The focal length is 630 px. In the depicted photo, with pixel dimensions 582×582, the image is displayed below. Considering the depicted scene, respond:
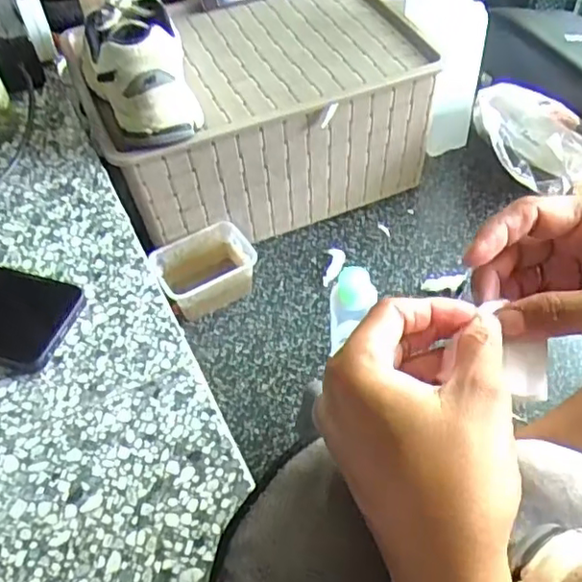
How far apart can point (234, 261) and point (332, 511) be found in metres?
0.498

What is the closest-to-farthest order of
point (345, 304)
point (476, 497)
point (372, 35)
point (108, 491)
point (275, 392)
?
point (476, 497) → point (108, 491) → point (345, 304) → point (275, 392) → point (372, 35)

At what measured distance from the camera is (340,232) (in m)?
0.793

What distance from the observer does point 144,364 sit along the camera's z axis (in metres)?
0.474

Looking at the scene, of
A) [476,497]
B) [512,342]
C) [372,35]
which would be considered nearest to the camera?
[476,497]

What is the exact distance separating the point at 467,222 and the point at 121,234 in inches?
17.36

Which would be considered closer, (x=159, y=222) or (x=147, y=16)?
(x=147, y=16)

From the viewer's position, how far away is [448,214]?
806 millimetres

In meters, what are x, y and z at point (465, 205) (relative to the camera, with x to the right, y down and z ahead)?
(0.226, -0.111, 0.816)

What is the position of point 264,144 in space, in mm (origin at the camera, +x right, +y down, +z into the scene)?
(-27, -154, 677)

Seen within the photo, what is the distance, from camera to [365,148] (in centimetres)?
75.0

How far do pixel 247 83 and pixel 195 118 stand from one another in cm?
11.3

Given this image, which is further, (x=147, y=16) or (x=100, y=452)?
(x=147, y=16)

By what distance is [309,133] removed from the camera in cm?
69.6

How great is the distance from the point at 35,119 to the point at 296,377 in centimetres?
38.0

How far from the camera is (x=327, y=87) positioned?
689mm

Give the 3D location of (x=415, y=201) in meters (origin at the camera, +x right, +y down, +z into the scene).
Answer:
(0.162, -0.117, 0.823)

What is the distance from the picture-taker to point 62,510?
405mm

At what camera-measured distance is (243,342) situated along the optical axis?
69.6 centimetres

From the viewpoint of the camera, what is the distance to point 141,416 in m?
0.446

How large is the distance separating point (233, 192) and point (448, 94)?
0.364 metres

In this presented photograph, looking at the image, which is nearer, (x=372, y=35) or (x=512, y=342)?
(x=512, y=342)

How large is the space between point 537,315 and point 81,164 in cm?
47.5
